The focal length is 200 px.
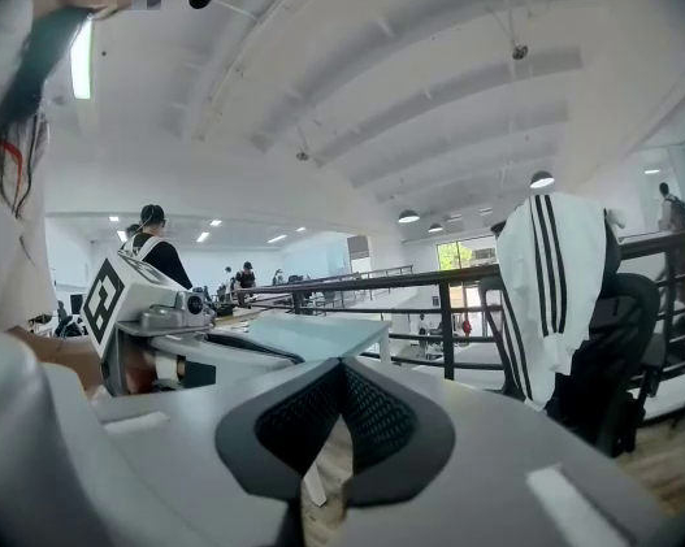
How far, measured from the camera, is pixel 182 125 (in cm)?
187.4

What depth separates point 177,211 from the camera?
2176 millimetres

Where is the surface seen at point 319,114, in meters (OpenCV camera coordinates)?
(-0.403, -2.670, 2.727)

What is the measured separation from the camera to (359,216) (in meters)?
5.510

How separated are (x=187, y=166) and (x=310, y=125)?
2.164 metres

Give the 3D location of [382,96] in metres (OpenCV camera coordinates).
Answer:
(0.641, -2.811, 2.417)

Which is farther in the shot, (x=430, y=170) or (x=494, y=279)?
(x=430, y=170)

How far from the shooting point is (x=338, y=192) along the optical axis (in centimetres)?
484.9

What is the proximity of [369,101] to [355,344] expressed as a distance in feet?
11.667

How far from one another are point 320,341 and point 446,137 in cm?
471.9

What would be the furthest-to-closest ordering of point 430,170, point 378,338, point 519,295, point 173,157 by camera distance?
point 430,170
point 173,157
point 378,338
point 519,295

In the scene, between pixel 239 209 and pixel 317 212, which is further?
pixel 317 212

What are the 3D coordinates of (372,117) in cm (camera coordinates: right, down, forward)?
(53.8, -281.0, 292.4)

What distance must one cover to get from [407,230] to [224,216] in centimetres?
602.4

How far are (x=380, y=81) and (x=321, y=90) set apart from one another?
34.42 inches

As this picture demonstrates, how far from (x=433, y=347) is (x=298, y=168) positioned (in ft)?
21.916

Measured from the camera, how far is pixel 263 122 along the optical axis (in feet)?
8.394

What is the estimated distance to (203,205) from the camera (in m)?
2.468

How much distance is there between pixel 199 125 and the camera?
197.0cm

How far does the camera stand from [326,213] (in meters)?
4.539

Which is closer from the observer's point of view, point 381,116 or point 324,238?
point 381,116

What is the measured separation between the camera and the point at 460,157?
3.946 m

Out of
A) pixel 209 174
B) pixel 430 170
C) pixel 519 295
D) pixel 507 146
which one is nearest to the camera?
pixel 519 295
